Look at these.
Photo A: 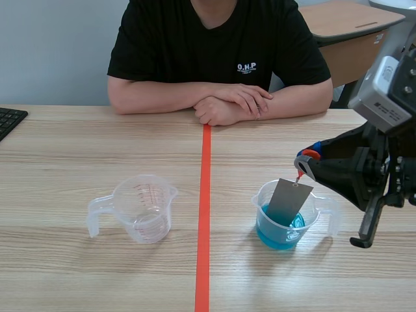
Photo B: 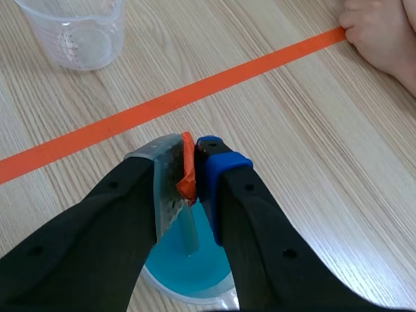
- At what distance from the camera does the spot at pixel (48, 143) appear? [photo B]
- 299 millimeters
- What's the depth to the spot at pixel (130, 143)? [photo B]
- 313 millimeters
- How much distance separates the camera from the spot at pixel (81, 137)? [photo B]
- 306 millimeters
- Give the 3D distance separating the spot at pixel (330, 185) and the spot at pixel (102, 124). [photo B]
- 232 millimeters
